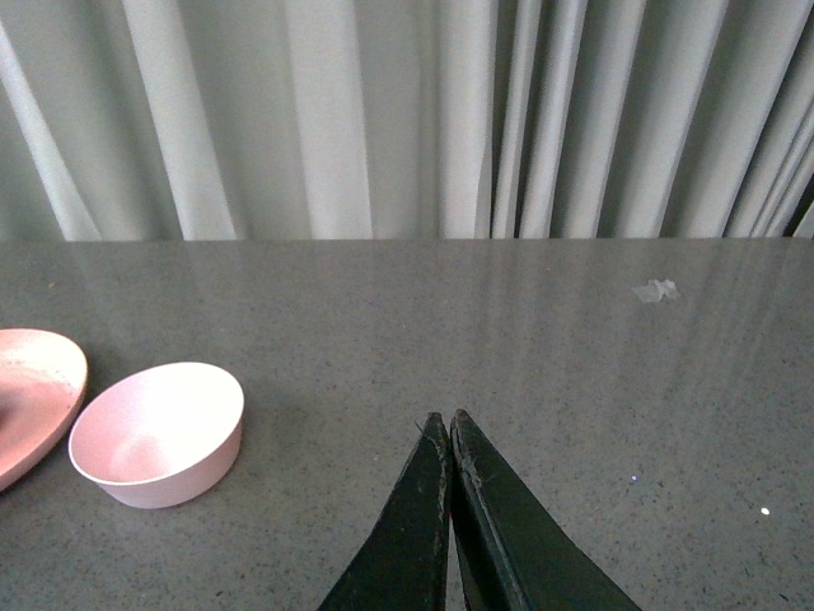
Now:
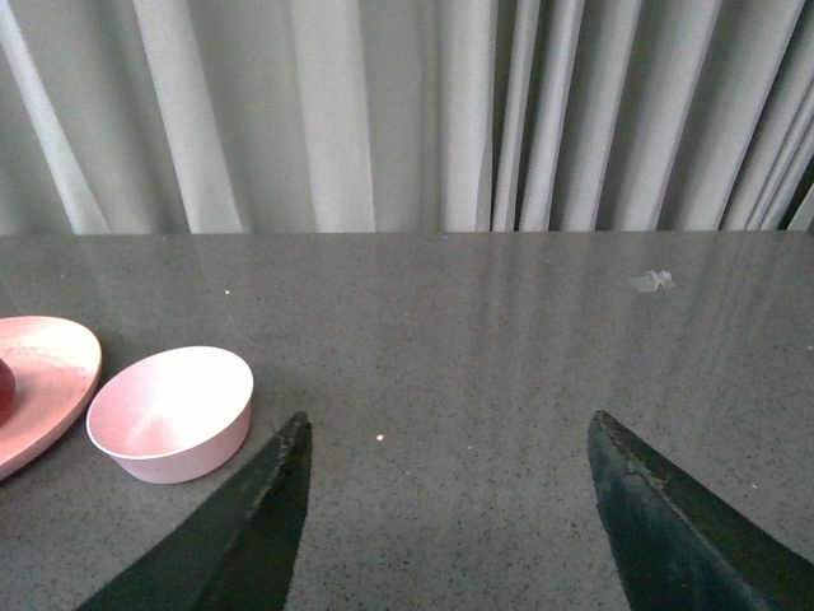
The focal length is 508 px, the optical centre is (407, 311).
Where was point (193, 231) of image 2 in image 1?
[186, 237]
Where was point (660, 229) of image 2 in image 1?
[664, 236]
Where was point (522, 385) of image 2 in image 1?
[523, 401]
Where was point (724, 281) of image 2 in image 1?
[729, 291]
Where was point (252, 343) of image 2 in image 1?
[245, 356]
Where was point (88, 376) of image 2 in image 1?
[74, 391]
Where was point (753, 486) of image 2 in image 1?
[764, 511]
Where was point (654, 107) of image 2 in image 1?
[658, 112]
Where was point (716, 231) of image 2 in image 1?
[720, 238]
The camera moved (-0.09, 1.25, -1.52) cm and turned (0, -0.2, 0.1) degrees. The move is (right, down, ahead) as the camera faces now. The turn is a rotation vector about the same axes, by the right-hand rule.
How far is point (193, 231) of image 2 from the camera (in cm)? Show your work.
In image 1: (186, 237)
Lens distortion: small
With the camera's turn undone = (186, 237) rotated by (0, 0.2, -0.1) degrees = (188, 237)
Disparity in y = 237 - 231 = 6 px, too small to triangulate
Estimated depth ~ 75.0 cm
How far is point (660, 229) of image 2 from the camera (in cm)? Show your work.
In image 1: (664, 236)
Lens distortion: small
With the camera's turn undone = (664, 236) rotated by (0, 0.2, -0.1) degrees = (666, 235)
Disparity in x = 666 - 660 = 6 px, too small to triangulate
Estimated depth ~ 76.8 cm
